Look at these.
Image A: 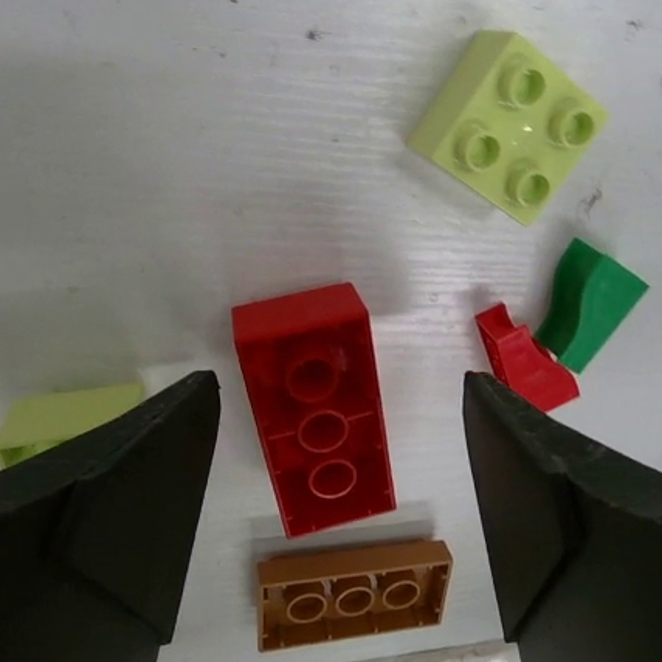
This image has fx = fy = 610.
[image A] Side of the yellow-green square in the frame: right.
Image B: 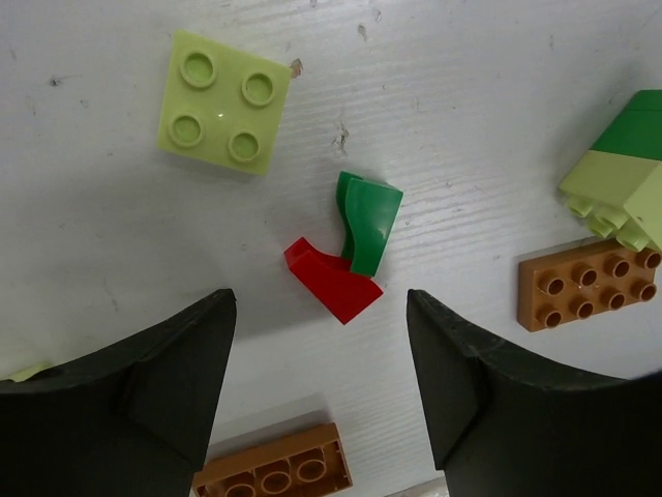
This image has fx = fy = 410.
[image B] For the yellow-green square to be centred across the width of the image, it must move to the right.
